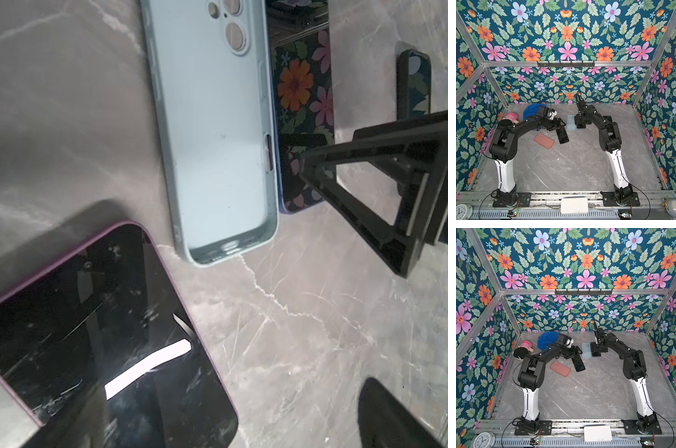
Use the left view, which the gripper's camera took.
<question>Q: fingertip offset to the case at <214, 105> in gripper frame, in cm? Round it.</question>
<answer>1 cm to the left, 6 cm up and 12 cm forward</answer>
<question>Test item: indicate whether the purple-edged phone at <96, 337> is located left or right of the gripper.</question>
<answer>Left</answer>
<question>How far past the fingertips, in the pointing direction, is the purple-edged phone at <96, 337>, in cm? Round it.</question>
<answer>3 cm</answer>
